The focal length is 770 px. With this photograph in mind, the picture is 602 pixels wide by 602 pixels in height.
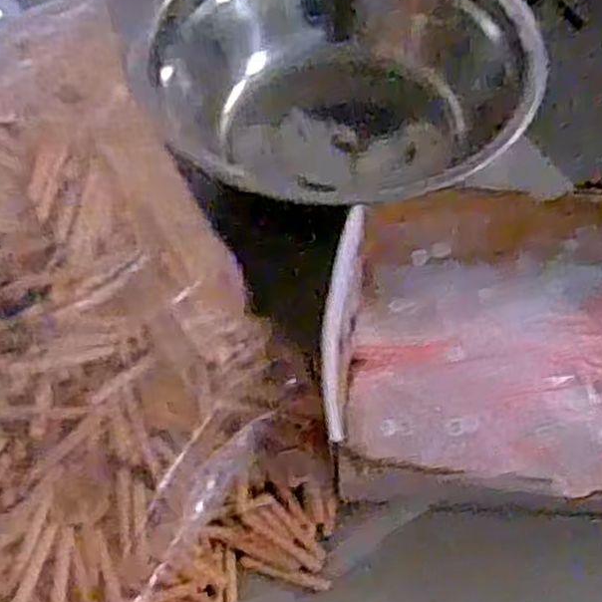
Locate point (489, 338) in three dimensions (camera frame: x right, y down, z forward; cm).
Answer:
(11.0, 2.3, 44.5)

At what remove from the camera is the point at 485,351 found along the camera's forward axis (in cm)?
44.0

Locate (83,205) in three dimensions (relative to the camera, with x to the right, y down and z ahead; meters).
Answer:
(-0.104, -0.041, 0.412)

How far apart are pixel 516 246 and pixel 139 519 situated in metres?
0.272

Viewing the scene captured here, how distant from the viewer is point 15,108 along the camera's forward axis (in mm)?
425

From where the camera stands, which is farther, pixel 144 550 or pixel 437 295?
pixel 437 295

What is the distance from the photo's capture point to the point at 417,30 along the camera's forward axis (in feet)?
1.837

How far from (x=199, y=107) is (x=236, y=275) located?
0.162m

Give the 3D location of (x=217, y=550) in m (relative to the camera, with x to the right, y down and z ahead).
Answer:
(-0.044, 0.129, 0.387)

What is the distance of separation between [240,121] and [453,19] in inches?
6.16

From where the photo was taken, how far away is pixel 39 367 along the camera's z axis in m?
0.391

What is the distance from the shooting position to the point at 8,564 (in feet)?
1.204

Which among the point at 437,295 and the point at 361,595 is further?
the point at 437,295

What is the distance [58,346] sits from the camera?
1.299ft

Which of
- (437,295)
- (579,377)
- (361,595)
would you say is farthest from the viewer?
(437,295)

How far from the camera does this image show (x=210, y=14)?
55.2 cm

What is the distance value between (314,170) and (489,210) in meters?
0.151

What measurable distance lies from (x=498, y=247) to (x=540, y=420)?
120 millimetres

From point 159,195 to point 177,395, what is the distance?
0.341 ft

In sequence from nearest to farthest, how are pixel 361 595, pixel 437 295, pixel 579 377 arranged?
1. pixel 361 595
2. pixel 579 377
3. pixel 437 295

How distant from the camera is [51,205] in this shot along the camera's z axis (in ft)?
1.332

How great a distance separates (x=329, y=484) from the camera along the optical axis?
410 mm

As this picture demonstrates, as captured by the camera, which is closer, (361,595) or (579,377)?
(361,595)
